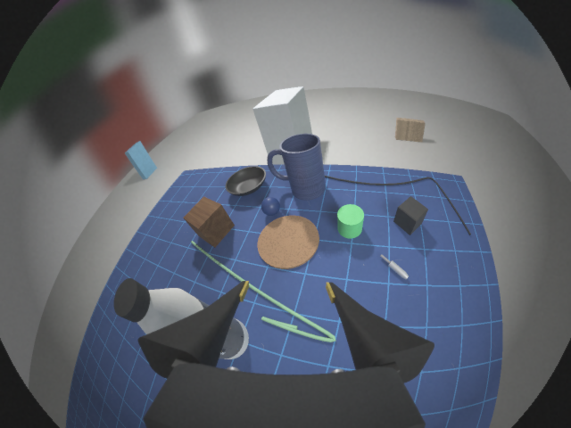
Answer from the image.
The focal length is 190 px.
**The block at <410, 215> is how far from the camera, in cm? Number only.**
23.2

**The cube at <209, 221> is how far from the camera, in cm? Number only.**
29.3

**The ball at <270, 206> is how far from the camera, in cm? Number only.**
31.6

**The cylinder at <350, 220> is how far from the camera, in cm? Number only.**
25.5

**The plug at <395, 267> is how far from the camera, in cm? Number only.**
21.7

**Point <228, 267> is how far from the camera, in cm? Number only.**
28.6

